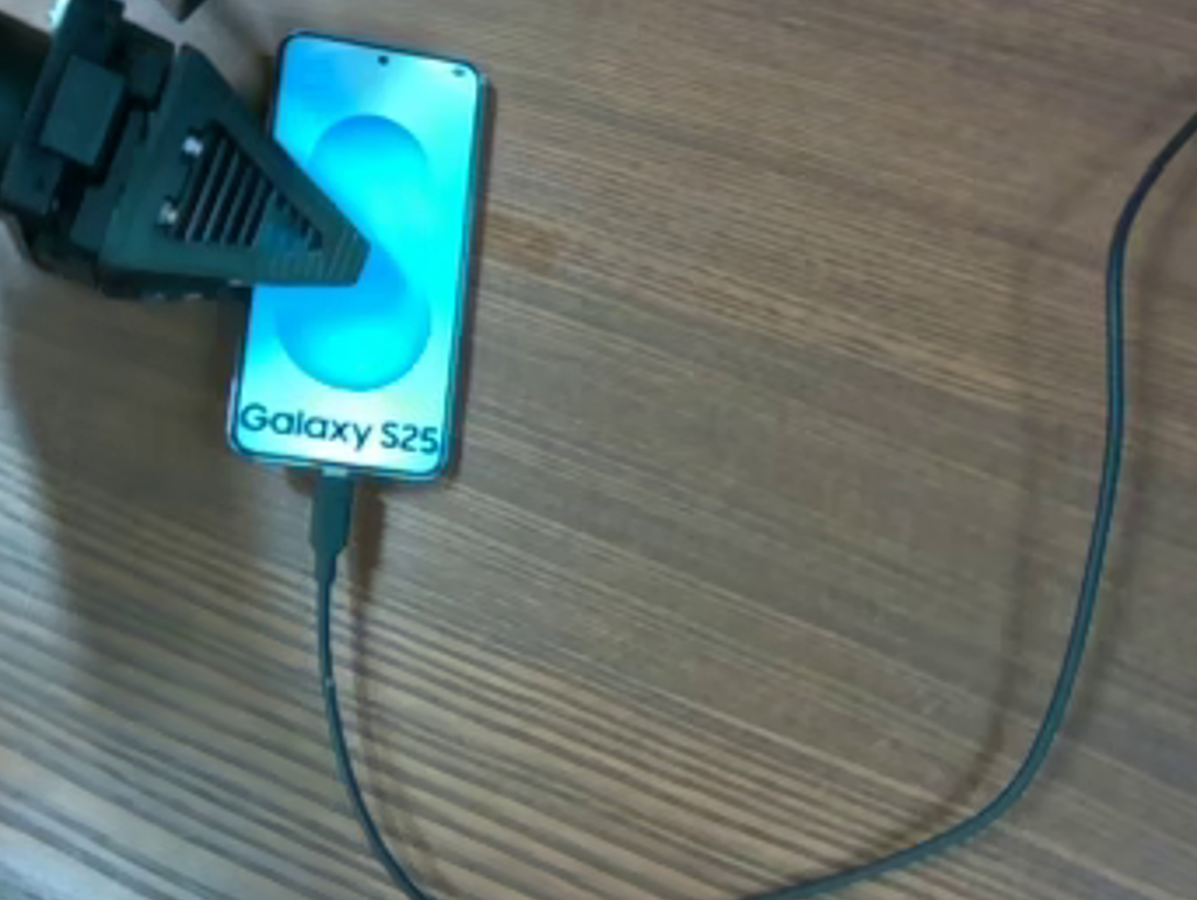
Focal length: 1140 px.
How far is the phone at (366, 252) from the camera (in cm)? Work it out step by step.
True size ≈ 14.3 cm
Edge pixels: (336, 467), (395, 51)
Apparent size = √((395 - 336)² + (467 - 51)²) = 420 px
Depth = focal length · true size / apparent size = 1140 · 14.3 / 420 = 38.8 cm
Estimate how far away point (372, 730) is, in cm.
36.5
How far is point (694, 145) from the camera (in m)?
0.375
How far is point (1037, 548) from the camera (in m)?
0.338
